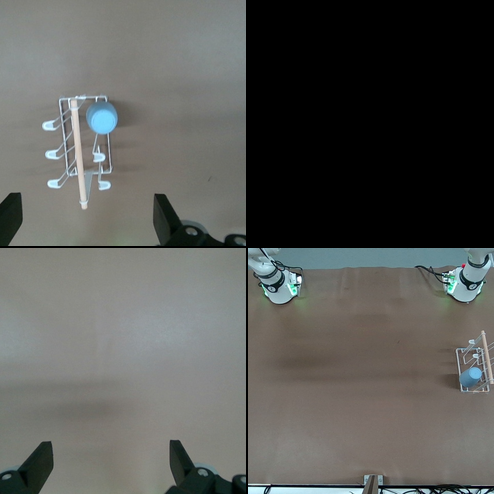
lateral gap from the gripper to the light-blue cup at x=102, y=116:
1.1 cm right.
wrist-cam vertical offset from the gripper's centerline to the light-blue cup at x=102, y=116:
4.8 cm up.
